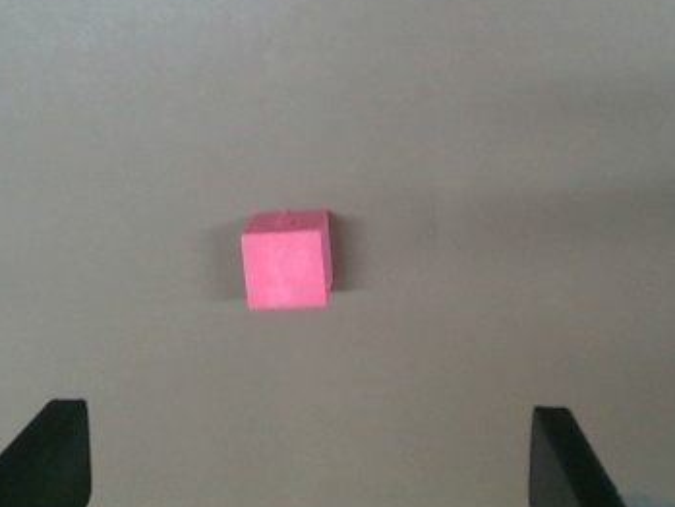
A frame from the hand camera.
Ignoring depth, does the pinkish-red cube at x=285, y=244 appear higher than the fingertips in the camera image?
yes

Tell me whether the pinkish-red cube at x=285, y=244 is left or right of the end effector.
left

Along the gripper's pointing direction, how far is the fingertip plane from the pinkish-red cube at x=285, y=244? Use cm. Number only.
39

